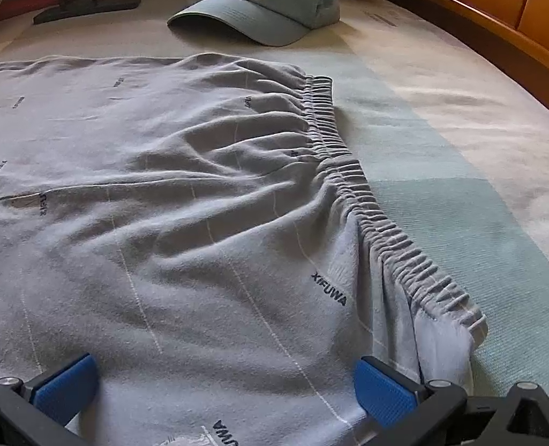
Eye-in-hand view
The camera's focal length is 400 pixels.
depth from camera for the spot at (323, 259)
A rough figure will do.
~169mm
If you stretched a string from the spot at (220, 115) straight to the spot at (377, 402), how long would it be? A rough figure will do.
~205mm
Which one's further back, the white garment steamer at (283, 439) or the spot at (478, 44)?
not in this picture
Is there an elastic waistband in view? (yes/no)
yes
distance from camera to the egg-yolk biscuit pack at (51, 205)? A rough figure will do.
not visible
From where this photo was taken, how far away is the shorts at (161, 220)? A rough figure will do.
~173mm
